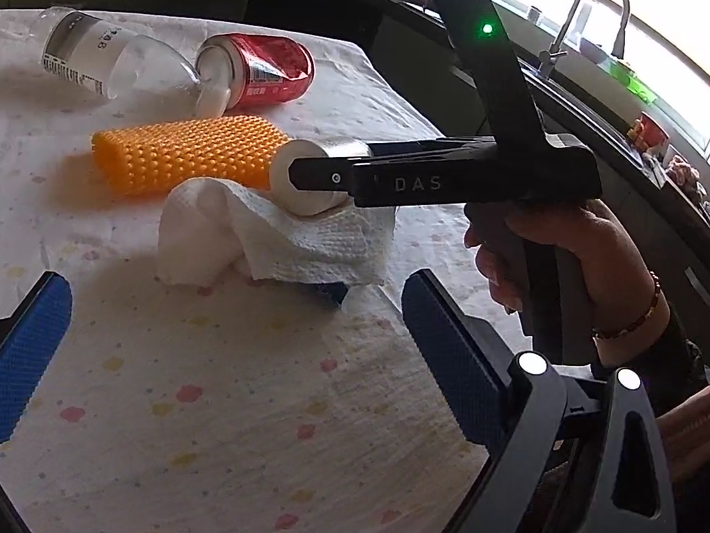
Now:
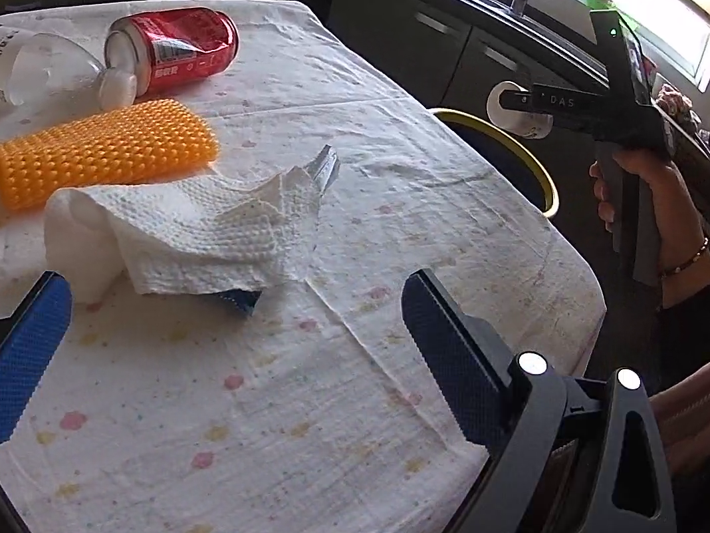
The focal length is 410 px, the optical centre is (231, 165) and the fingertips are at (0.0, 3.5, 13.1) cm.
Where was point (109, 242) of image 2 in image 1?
[224, 233]
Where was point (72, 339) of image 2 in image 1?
[182, 320]
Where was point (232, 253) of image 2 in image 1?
[335, 252]
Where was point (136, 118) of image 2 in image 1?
[234, 128]
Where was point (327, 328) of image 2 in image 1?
[398, 327]
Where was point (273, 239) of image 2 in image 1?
[365, 245]
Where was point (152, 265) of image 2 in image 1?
[271, 255]
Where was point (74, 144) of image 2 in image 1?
[184, 142]
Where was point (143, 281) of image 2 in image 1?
[262, 268]
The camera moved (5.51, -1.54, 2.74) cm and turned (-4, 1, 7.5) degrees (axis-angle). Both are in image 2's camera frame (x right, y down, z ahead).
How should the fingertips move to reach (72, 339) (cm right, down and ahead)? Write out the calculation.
In image 1: (182, 320)
Lens distortion: too large to triangulate
Depth: about 16.2 cm
Right of the camera: about -7.1 cm
Down from the camera: about 7.8 cm
From the fingertips = (right, down, depth) - fingertips = (-7.1, 7.8, 16.2) - (0.0, 3.5, 13.1) = (-7.1, 4.3, 3.1) cm
Between the fingers? no
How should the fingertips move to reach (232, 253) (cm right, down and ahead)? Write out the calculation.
In image 1: (335, 252)
Lens distortion: small
Corrected for the turn = (335, 252) rotated by (4, -1, -7.5) degrees = (335, 209)
Disparity in x = 335 - 232 = 103 px
Pixels from centre = 335 - 231 = 104 px
Depth = (focal length * move right - pixels from centre * move ahead) / disparity = (410 * 5.51 - 104 * 2.74) / 103 = (2259.1 - 284.96) / 103 = 1974.14 / 103 = 19.2 cm
Right of the camera = (x - centre x) * depth / focal length = (232 - 231) * 19.2 / 410 = 0.0 cm
Down from the camera = (y - centre y) * depth / focal length = (253 - 165) * 19.2 / 410 = 4.1 cm
From the fingertips = (right, down, depth) - fingertips = (0.0, 4.1, 19.2) - (0.0, 3.5, 13.1) = (0.0, 0.6, 6.1) cm
Between the fingers? no
